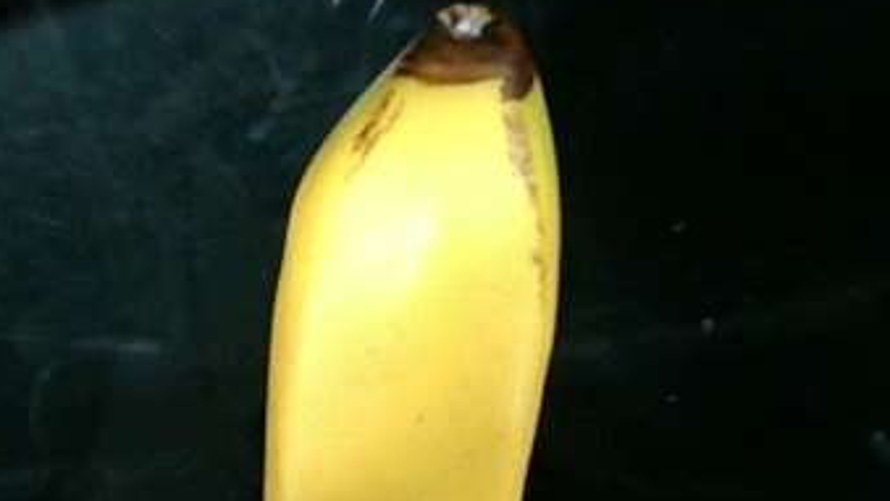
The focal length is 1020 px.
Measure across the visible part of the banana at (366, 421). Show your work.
True size ≈ 3.5 cm
Edges: (268, 411), (532, 440)
Size in the image = sqrt((532 - 268)^2 + (440 - 411)^2) = 266 px
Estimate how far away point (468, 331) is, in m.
0.12
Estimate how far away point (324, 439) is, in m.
0.13
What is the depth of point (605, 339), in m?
0.21
